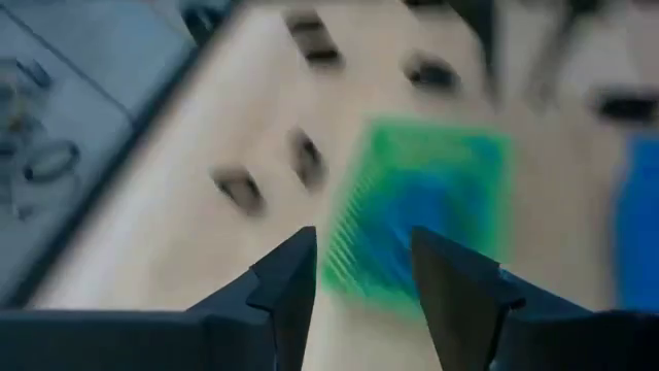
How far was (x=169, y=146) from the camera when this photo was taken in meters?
0.416

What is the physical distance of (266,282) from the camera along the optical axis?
68 mm

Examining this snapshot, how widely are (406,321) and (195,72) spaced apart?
44.6 centimetres

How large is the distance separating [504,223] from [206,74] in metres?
0.432

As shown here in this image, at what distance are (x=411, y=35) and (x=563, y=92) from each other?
194mm

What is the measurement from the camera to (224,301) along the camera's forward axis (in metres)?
0.060

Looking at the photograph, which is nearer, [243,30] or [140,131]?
[140,131]

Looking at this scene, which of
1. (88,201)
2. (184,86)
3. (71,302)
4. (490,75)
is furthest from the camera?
(184,86)

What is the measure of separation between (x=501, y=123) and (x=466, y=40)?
13.9 cm

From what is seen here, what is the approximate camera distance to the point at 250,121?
0.410 m

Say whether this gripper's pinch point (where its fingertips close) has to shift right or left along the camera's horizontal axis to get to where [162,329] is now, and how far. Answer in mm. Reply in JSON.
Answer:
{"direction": "left", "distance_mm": 28}

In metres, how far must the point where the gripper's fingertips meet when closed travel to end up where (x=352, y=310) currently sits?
0.174

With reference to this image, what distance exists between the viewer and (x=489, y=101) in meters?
0.350

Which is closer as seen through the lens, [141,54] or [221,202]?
[221,202]

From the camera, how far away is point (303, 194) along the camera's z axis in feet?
1.101

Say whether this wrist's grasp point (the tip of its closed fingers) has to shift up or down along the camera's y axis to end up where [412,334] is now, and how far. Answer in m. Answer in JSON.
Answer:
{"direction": "down", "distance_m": 0.089}

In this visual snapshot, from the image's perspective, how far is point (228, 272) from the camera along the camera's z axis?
12.05 inches

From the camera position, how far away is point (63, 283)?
1.103 ft

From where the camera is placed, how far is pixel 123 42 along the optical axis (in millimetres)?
2154

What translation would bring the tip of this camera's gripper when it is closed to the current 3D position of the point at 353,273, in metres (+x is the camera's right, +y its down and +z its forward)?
(0.006, 0.046, 0.148)

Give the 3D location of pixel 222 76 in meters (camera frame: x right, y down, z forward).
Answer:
(-0.155, -0.159, 0.472)

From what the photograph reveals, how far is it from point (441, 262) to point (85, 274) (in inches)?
15.10

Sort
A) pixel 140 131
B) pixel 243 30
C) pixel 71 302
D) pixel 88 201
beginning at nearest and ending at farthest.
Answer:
pixel 71 302, pixel 88 201, pixel 140 131, pixel 243 30

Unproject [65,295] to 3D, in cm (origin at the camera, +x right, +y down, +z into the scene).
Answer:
(-26.6, 10.6, 32.9)

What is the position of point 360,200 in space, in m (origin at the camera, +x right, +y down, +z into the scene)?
(0.024, 0.010, 0.276)

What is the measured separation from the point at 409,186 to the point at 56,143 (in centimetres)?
234.3

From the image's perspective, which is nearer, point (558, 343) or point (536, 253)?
point (558, 343)
